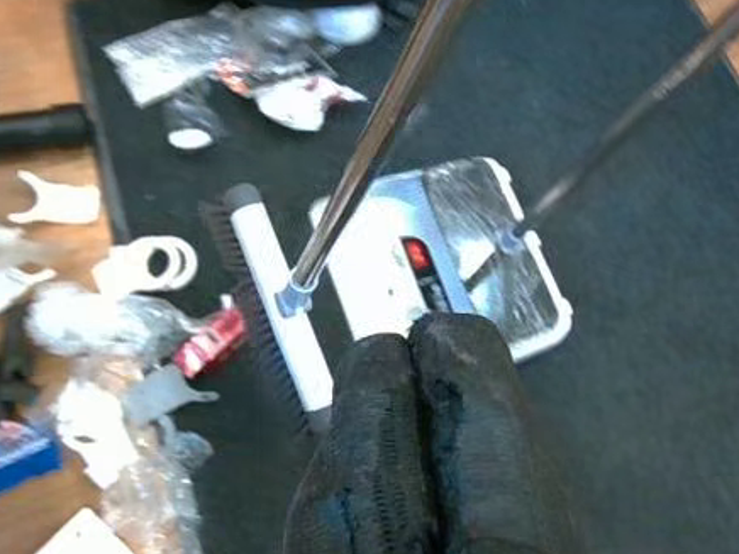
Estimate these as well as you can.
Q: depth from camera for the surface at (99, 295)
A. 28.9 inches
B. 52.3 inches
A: A
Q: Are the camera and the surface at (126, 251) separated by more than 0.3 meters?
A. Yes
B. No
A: A
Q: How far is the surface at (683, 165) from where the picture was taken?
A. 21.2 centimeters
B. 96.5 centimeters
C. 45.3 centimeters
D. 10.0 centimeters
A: B
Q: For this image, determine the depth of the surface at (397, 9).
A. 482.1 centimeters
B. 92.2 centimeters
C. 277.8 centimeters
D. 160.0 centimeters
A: B
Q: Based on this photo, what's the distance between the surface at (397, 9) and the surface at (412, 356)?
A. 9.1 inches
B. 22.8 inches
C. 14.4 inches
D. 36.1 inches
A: D
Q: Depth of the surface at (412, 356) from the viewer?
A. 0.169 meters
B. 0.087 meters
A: B
